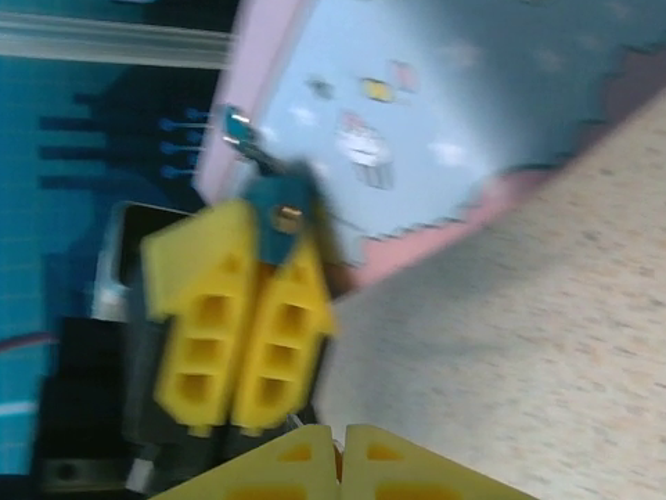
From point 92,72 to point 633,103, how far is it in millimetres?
814

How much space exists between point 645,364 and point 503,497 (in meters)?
0.160

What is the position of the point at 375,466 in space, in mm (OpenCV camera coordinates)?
(6, 30, 75)

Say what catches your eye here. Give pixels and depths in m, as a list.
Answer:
- padlock (283,208): 0.146 m
- key (338,460): 0.077 m

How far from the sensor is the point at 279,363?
164mm

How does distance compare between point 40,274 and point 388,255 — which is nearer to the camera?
point 388,255

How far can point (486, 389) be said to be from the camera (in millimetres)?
289

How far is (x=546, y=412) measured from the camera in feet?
0.805

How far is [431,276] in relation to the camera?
340 mm

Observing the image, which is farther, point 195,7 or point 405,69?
point 195,7

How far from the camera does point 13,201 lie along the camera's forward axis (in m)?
0.709

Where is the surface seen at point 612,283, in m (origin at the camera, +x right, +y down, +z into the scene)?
(0.108, 0.013, 0.208)

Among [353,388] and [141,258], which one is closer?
[141,258]

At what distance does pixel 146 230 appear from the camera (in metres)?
0.233

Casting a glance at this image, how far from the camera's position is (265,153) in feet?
0.531

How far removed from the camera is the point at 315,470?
0.243 ft

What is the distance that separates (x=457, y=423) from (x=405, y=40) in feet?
0.858

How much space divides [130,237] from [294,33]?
136mm
